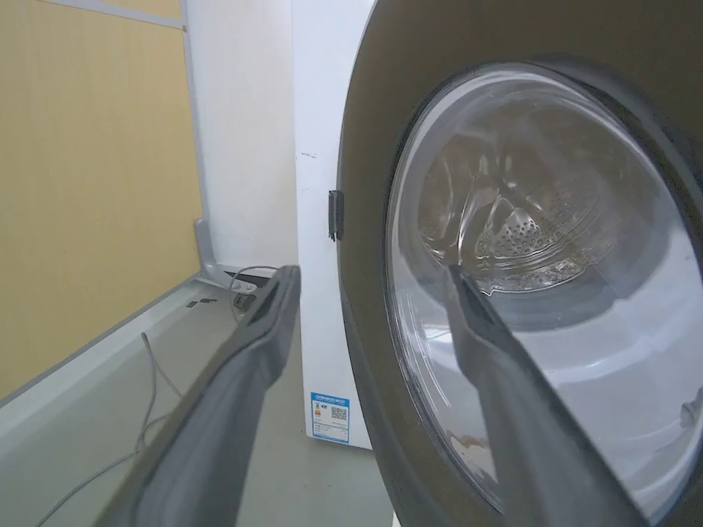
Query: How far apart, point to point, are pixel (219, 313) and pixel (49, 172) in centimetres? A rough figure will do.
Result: roughly 55 centimeters
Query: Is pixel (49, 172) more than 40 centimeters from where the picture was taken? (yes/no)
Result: yes
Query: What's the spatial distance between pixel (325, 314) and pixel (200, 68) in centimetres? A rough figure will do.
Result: roughly 80 centimeters
